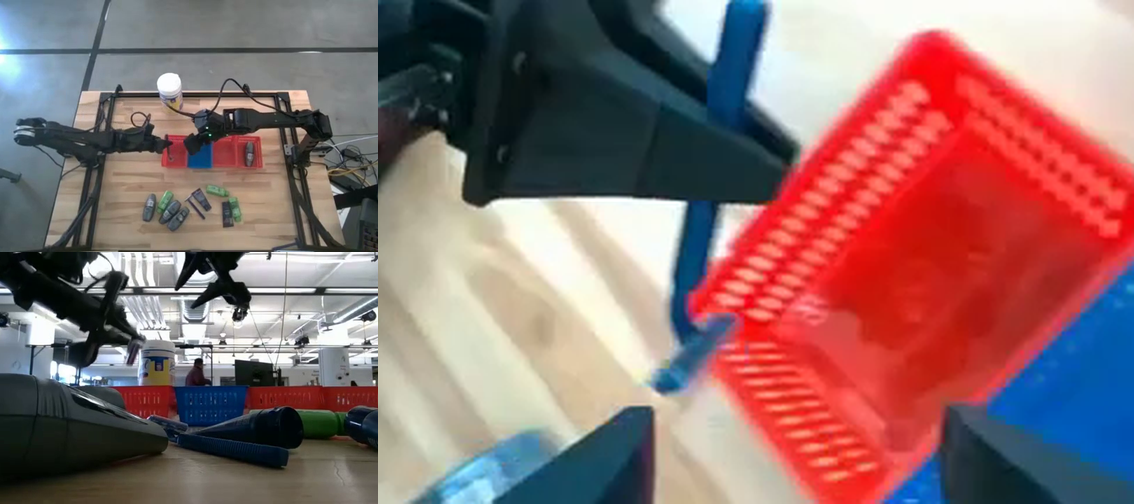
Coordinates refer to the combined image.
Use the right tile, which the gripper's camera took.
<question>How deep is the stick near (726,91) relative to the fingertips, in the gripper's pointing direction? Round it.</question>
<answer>10 centimetres.</answer>
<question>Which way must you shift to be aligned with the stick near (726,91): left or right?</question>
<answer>Left.</answer>
